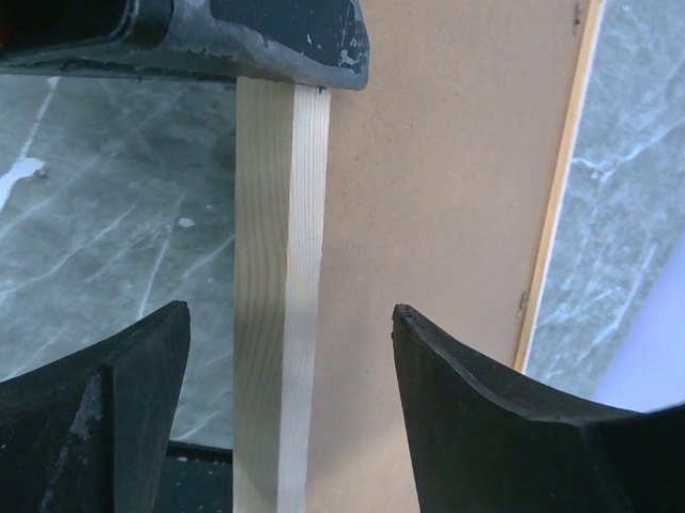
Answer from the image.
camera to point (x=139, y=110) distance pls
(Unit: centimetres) 22.4 cm
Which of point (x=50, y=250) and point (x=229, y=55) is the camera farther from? point (x=50, y=250)
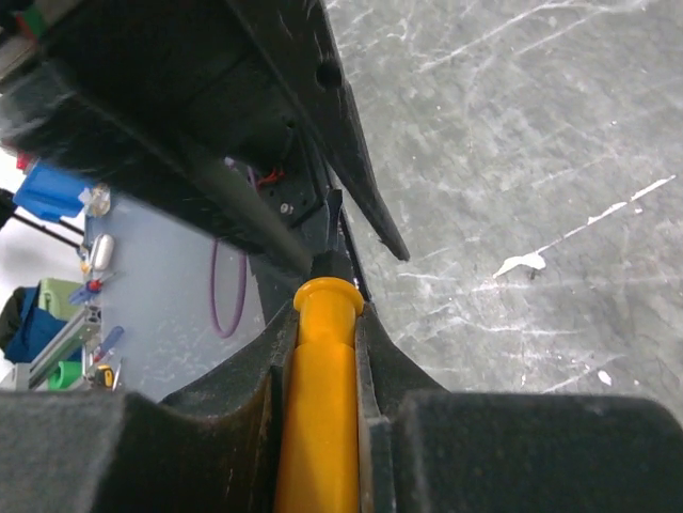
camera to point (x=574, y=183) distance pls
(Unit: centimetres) 28.9 cm
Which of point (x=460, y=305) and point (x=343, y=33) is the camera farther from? point (x=343, y=33)
